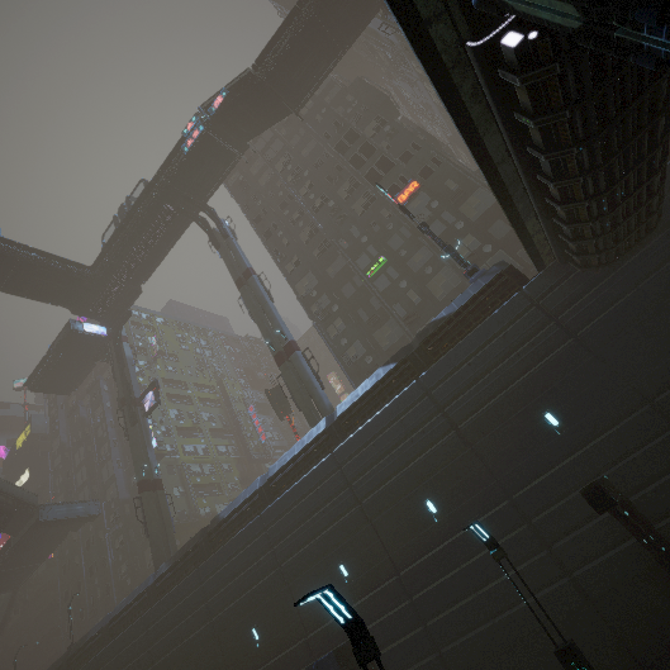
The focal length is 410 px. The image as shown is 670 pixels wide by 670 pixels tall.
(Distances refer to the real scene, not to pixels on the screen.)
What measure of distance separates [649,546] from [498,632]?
6.14m

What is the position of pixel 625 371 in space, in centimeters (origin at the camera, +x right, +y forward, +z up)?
(1047, 1560, -127)

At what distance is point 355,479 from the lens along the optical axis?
2056 centimetres

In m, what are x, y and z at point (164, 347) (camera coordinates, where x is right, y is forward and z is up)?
(-29.00, 66.94, -2.04)

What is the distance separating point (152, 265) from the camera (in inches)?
1644

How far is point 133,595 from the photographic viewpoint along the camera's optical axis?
28.8 m

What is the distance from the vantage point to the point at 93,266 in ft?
129

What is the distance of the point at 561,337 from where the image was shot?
16.7 metres

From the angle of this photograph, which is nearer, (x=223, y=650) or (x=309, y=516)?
(x=309, y=516)

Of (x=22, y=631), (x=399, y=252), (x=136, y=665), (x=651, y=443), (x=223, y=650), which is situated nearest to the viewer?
(x=651, y=443)

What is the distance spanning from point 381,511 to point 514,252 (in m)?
20.5

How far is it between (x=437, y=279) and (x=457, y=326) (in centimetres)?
1397

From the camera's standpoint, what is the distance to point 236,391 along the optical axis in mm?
71826

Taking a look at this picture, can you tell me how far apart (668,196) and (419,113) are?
50.1 metres

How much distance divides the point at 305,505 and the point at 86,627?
1786 inches

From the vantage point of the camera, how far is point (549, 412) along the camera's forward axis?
652 inches

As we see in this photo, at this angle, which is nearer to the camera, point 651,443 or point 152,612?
point 651,443

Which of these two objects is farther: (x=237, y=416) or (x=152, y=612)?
(x=237, y=416)

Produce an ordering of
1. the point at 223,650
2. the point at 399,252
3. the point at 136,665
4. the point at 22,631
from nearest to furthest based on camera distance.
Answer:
the point at 223,650 < the point at 136,665 < the point at 399,252 < the point at 22,631

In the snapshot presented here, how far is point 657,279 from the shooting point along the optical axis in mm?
15411

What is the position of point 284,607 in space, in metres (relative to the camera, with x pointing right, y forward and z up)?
(-2.64, 21.37, -13.73)

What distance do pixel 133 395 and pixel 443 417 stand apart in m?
34.0

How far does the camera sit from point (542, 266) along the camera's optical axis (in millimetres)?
17808
